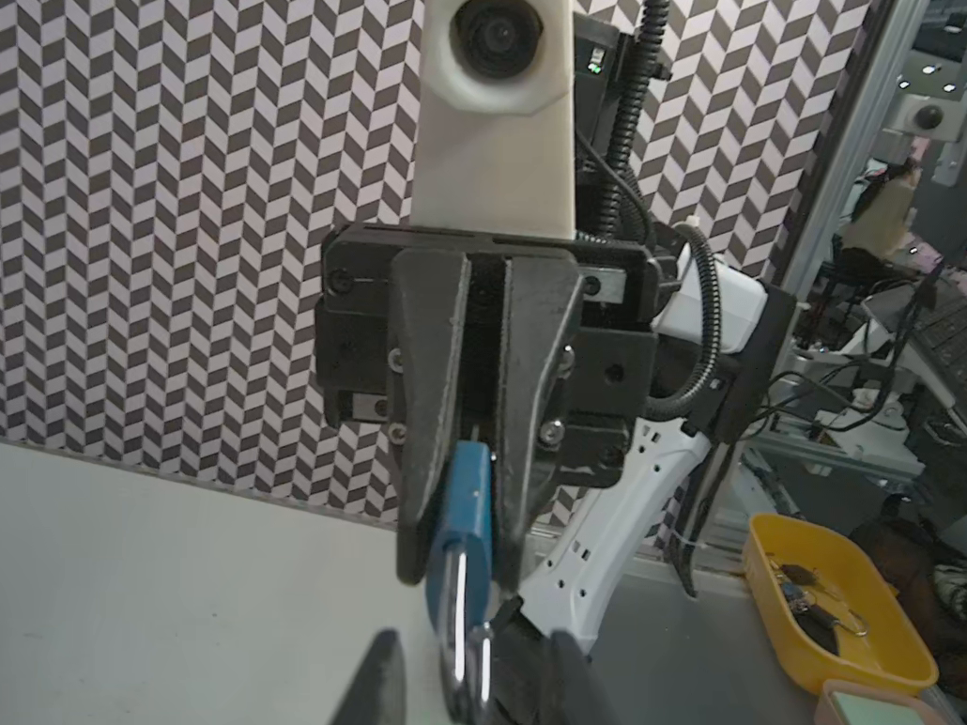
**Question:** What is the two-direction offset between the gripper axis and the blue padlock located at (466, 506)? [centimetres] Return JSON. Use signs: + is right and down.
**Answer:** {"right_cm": 0.1, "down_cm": -0.9}

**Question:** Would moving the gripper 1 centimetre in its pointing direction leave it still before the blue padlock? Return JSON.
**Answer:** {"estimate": true}

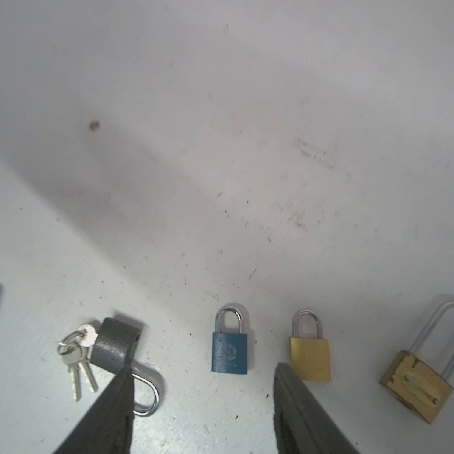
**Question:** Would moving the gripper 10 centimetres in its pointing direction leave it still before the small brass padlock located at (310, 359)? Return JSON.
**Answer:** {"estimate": false}

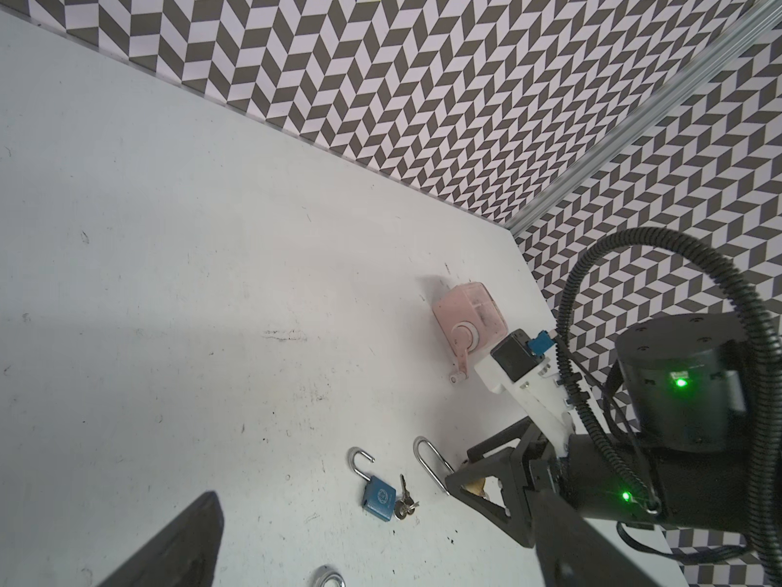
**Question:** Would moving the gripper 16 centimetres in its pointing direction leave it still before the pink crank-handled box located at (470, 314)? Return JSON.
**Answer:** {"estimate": true}

